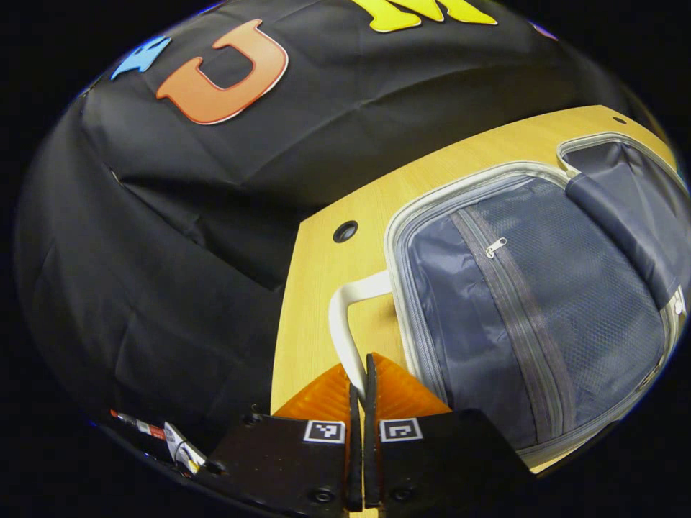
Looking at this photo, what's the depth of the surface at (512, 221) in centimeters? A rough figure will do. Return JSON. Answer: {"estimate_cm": 18}
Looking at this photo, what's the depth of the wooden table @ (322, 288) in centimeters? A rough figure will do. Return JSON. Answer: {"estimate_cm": 33}
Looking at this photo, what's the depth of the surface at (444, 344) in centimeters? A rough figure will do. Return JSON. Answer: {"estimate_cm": 16}
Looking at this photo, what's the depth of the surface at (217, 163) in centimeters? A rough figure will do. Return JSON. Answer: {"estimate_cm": 41}
